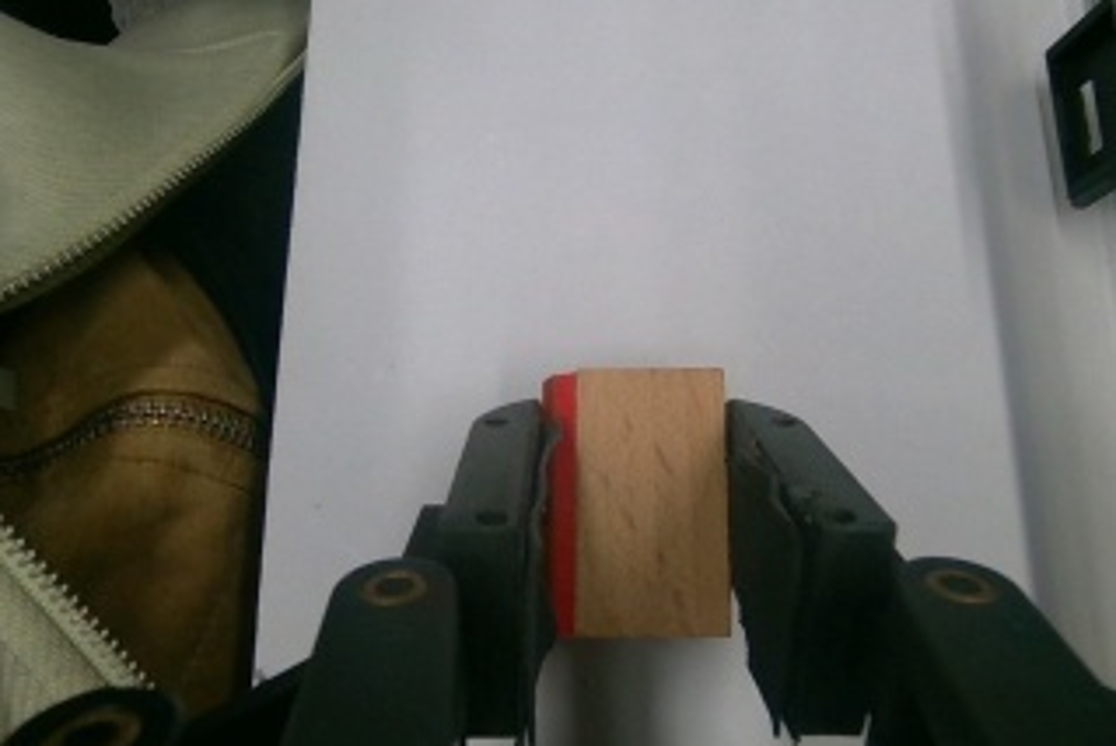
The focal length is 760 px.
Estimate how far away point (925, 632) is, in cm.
6.0
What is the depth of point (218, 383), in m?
0.168
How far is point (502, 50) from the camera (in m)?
0.132
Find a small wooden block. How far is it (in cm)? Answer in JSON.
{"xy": [638, 558], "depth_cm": 8.4}
